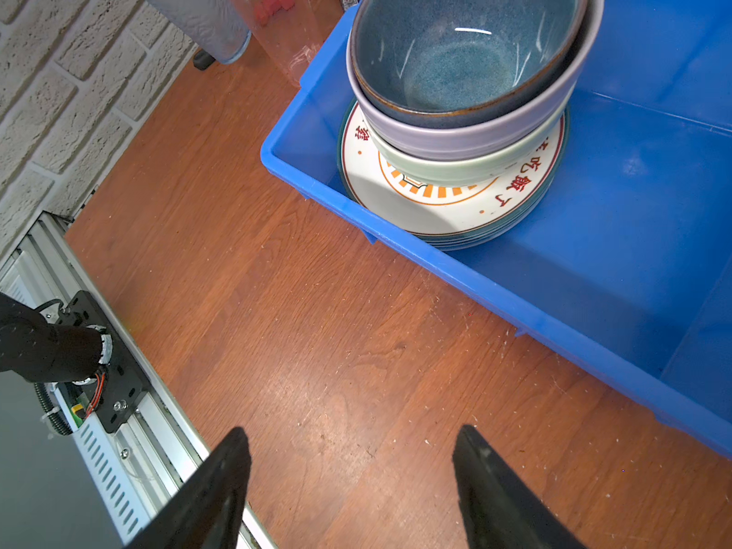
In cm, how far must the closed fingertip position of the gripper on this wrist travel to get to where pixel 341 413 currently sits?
21.9

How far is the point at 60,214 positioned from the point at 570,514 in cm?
83.4

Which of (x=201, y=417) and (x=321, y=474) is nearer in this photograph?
(x=321, y=474)

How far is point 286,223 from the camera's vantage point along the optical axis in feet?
1.218

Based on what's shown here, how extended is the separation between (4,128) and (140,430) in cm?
48.3

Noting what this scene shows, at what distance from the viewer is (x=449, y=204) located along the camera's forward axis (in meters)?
0.282

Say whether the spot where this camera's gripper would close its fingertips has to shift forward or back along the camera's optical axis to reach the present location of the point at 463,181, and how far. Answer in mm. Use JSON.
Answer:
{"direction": "forward", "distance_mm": 140}

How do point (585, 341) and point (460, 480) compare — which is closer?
point (460, 480)

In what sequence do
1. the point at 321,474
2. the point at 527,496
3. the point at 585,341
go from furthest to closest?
1. the point at 321,474
2. the point at 585,341
3. the point at 527,496

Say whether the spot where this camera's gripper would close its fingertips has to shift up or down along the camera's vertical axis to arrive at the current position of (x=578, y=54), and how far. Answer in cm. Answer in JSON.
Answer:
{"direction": "up", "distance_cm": 16.4}

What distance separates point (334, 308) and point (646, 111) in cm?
33.2

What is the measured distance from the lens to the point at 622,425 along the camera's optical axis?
0.791ft

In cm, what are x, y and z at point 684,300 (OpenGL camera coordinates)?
(23.8, -1.8, -24.4)

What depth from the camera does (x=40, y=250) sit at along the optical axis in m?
0.500

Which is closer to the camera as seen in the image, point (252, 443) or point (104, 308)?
point (252, 443)

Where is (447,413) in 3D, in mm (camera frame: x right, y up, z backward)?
(70, -113, -275)

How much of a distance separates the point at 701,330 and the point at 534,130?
0.590 feet

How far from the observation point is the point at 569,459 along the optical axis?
24.5 cm

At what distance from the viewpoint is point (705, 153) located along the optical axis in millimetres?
263

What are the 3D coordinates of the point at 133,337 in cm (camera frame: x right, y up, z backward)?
(-31.2, -7.9, -39.7)

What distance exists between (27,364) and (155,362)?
0.117 m

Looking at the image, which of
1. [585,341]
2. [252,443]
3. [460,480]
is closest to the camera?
[460,480]

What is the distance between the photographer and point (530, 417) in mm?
257

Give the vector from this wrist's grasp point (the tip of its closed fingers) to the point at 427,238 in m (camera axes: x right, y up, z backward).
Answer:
(0.057, 0.077, -0.169)

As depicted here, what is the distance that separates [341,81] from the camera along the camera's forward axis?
0.301m

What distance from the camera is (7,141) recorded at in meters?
0.443

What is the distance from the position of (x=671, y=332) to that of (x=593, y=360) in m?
0.128
